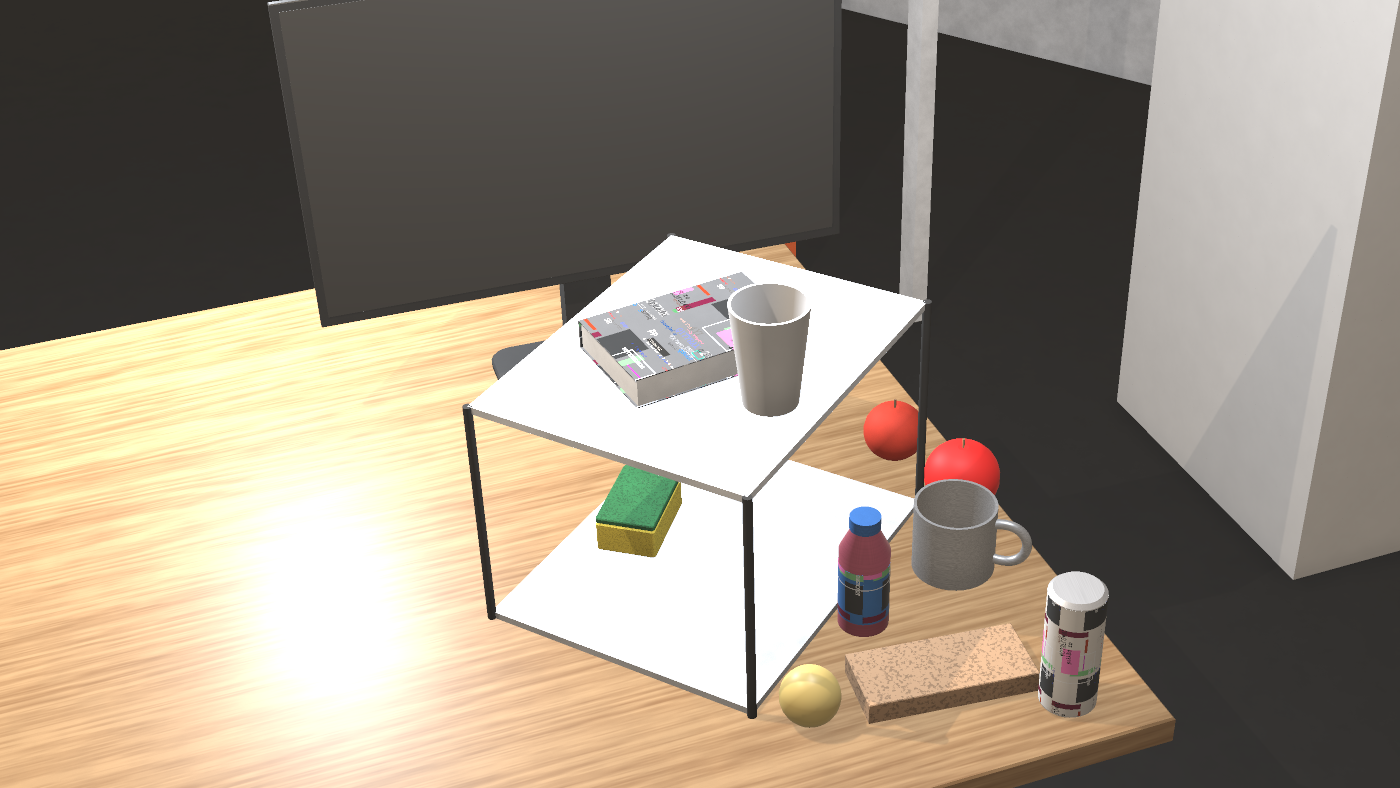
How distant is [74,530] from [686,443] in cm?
73.8

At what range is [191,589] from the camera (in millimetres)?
1919

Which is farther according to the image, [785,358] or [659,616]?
[659,616]

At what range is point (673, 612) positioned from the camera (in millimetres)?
1854

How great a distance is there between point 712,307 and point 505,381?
0.684ft

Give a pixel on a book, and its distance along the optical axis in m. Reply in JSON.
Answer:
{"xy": [666, 341], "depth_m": 1.754}

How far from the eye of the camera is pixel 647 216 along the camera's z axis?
6.967 feet

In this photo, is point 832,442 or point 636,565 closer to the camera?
point 636,565

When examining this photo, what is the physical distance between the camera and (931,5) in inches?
137.79

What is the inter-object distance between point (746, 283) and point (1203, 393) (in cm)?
169.3

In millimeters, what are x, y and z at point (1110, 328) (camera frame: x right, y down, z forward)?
(830, -132, 3840)

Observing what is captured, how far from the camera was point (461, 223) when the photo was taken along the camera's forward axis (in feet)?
6.754

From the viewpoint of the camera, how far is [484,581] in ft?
6.035

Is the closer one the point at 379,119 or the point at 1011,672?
the point at 1011,672

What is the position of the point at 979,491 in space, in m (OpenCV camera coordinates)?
(0.279, 0.097, 1.898)

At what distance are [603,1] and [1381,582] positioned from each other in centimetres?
185.5

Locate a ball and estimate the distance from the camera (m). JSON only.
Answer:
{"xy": [810, 695], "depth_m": 1.692}

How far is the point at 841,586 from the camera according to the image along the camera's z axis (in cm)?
180.9

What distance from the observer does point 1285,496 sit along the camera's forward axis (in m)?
3.130
